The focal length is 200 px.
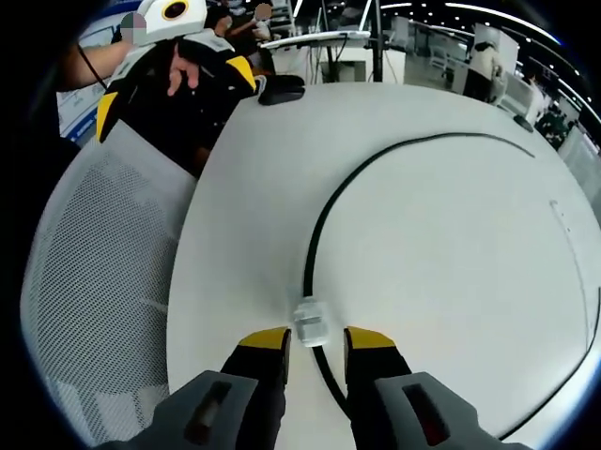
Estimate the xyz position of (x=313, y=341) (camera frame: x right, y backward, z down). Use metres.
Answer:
(0.002, -0.109, 0.067)

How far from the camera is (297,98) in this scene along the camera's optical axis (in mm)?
340

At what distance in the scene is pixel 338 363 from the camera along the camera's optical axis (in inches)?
4.38

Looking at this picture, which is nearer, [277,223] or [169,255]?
[277,223]

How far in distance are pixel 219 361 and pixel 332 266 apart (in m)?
0.12

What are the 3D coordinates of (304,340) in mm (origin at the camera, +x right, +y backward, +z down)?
(-3, -110, 66)

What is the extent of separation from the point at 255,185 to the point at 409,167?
7.02 inches

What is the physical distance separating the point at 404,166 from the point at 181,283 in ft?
0.88

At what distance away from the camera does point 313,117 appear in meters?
0.29

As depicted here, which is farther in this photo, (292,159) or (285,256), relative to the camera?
(292,159)

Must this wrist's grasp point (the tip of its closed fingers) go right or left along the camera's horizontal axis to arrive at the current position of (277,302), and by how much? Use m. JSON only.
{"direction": "left", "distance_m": 0.028}

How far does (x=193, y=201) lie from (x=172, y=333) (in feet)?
0.51

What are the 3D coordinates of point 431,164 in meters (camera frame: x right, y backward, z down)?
(0.150, -0.202, -0.085)

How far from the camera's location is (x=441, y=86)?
7.541ft

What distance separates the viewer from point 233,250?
16.9cm

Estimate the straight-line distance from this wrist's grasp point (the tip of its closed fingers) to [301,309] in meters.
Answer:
0.02

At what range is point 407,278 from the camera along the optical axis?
13.7cm

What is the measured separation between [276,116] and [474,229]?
0.34m

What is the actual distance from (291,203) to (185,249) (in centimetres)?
12.0

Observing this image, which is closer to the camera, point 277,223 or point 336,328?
point 336,328

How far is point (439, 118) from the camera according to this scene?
27.3 cm

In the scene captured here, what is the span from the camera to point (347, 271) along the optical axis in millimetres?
147

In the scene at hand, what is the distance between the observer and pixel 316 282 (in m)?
0.14

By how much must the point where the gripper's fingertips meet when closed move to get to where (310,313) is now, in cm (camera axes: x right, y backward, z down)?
(-0.4, 0.9, -1.1)

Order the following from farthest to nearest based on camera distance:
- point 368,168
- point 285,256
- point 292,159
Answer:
point 292,159 > point 368,168 > point 285,256

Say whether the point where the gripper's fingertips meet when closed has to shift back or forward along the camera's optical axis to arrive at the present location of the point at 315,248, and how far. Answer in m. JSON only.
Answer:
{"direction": "forward", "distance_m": 0.027}

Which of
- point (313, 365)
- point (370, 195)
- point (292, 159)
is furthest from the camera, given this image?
point (292, 159)
